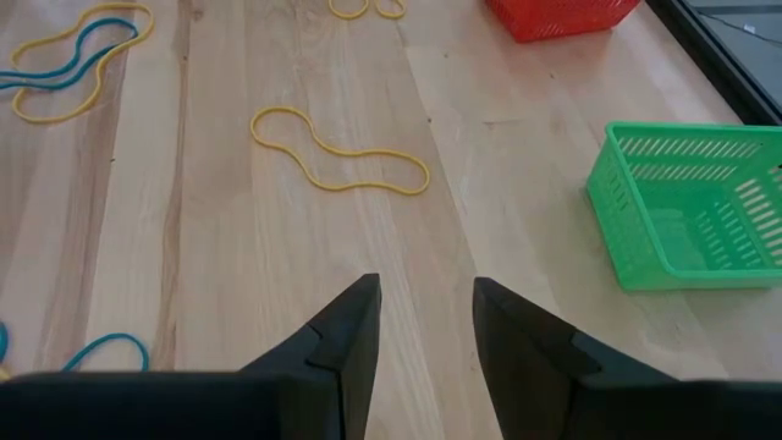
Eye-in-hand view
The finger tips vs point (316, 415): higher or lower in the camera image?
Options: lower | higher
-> higher
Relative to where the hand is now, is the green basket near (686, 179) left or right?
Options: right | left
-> right
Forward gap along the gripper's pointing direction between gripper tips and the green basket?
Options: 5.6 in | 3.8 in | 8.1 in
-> 8.1 in
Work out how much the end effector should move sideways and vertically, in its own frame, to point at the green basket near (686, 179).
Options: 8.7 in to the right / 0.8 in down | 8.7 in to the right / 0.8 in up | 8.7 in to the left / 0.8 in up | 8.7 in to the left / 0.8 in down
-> 8.7 in to the right / 0.8 in down
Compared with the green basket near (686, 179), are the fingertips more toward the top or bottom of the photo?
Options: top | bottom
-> bottom
